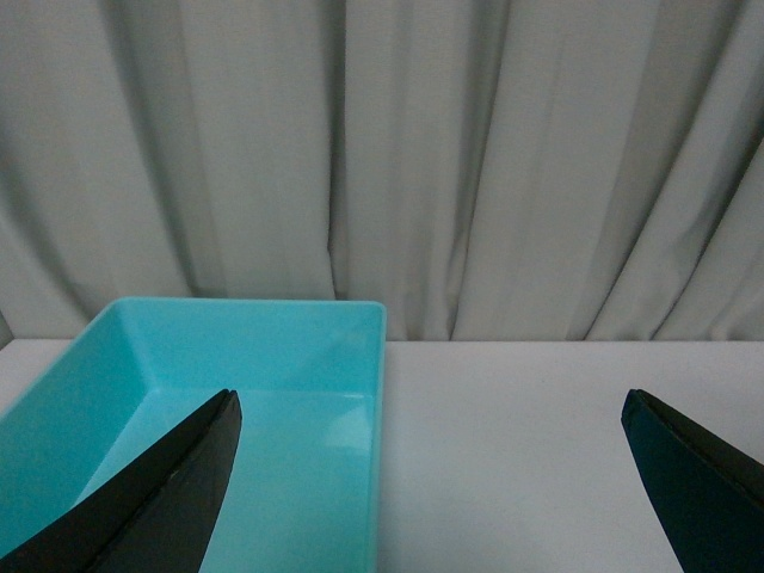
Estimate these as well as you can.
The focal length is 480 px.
How far must the arm move sideways so the gripper is aligned with the turquoise bin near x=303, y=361 (inches)? -> 3.2 left
tcp to the turquoise bin along the approach axis, how far
(in inches) -> 10.8
